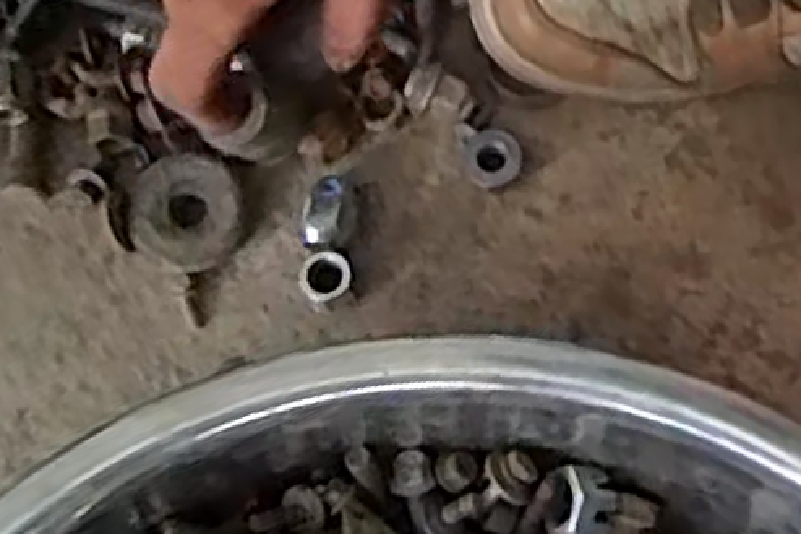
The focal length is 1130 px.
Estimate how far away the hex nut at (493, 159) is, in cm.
43.0
